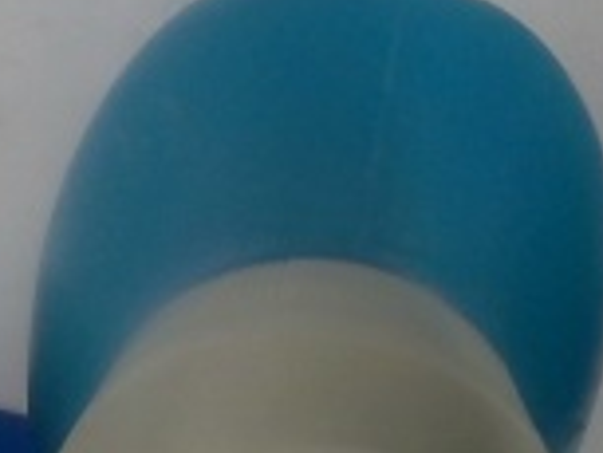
Find the distance between pixel [202, 187] and pixel [61, 25]. In inches, please.
=> Roughly 7.0in.
From the camera, how far is pixel [13, 356]? In inches, please.
=> Roughly 10.1in.
What's the camera's distance to pixel [21, 352]? In inches, please.
=> Roughly 10.1in.
Find the depth of pixel [61, 25]. In inches, please.
=> Roughly 9.0in.
Using depth, how far is pixel [13, 356] from pixel [273, 183]? In inches, please.
=> Roughly 8.5in.
Give me the depth of pixel [309, 124]. In inches, please.
=> Roughly 2.6in.
For this image, determine the depth of pixel [273, 183]. In inches, please.
=> Roughly 2.5in.
